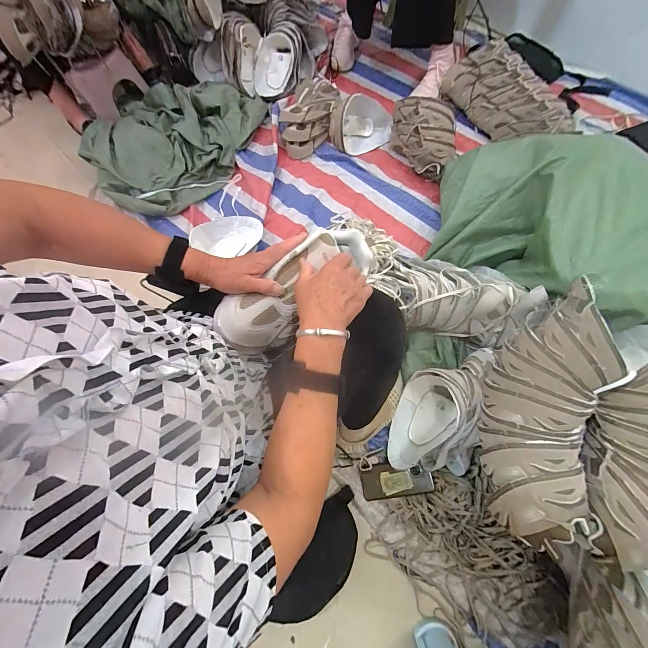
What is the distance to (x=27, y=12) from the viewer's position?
72.3 cm

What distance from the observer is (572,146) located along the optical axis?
0.667 metres

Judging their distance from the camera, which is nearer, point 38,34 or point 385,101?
point 38,34

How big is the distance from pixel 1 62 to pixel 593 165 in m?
2.159

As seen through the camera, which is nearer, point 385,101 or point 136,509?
point 136,509

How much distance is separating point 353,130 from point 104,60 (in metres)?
0.905

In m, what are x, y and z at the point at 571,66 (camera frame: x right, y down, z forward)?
(1.003, -1.045, 1.155)

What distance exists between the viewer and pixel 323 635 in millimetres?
632

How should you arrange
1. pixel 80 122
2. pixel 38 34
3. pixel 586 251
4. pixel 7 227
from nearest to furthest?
pixel 7 227
pixel 586 251
pixel 38 34
pixel 80 122

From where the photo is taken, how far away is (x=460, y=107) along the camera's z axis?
1.081m

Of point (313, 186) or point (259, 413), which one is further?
point (313, 186)

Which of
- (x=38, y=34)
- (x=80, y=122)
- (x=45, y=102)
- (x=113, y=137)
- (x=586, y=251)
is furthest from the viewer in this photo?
(x=45, y=102)

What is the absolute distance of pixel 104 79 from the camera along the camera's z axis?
1.041 metres

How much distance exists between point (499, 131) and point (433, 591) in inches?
54.40

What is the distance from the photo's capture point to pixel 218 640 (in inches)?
6.37

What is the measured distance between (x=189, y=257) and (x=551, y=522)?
65.0cm

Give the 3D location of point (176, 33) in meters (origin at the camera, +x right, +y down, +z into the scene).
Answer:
(-0.564, -1.112, 1.089)

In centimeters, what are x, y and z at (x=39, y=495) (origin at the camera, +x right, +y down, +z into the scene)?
(-13.5, 8.1, 13.5)

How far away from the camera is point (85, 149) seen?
944mm

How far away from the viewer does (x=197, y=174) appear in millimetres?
1015

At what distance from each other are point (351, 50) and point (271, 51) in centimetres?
35.3

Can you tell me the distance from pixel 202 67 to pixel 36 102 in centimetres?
75.7

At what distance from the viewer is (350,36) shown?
46.45 inches
